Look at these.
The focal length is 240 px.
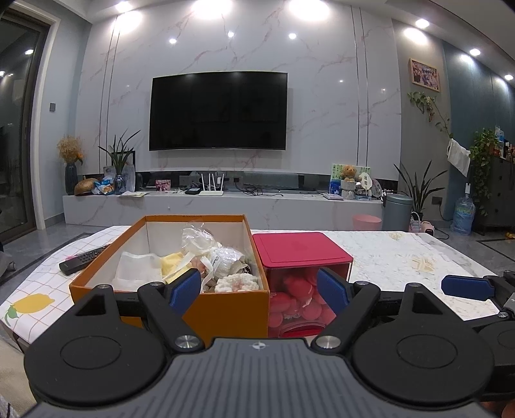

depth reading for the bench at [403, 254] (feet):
2
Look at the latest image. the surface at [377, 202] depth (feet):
6
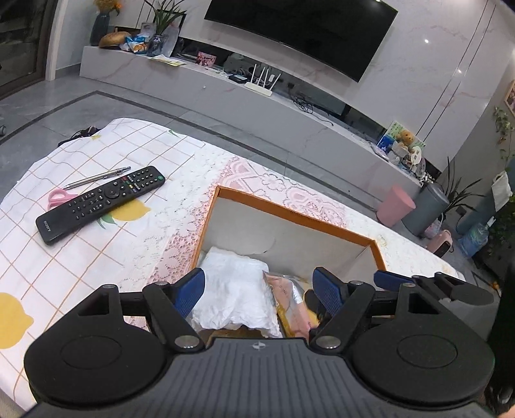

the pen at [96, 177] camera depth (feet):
1
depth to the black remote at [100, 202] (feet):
1
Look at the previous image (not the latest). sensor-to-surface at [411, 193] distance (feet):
7
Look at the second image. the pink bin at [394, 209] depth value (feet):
5
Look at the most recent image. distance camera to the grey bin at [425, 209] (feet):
5
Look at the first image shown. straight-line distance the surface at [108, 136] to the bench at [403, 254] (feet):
8
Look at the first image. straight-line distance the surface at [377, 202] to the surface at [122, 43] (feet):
10
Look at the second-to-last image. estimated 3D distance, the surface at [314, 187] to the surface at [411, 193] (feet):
3
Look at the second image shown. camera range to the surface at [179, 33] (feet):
5
